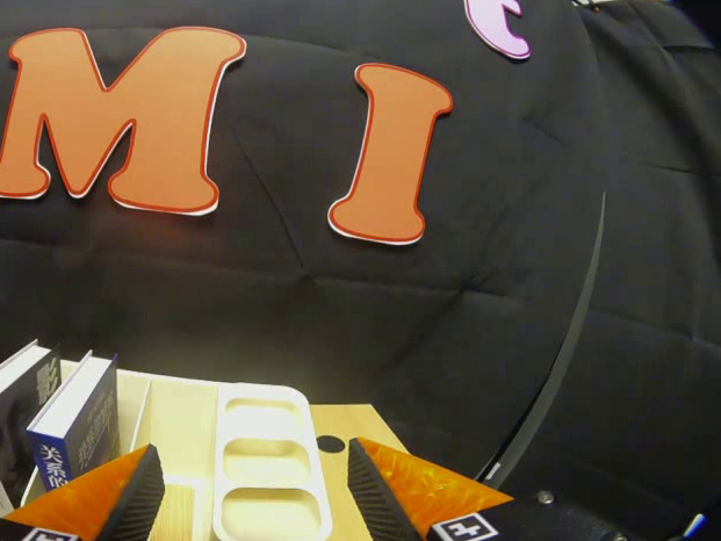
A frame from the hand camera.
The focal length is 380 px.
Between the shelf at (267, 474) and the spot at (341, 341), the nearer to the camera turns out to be the shelf at (267, 474).
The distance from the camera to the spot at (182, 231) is 46.0 centimetres.
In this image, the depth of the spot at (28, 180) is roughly 34.3 centimetres.
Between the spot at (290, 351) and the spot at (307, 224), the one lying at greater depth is the spot at (290, 351).
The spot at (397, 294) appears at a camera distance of 63.5 centimetres.
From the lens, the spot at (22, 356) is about 23.1 centimetres away.
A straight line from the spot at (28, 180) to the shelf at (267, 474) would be 50.9 centimetres long.
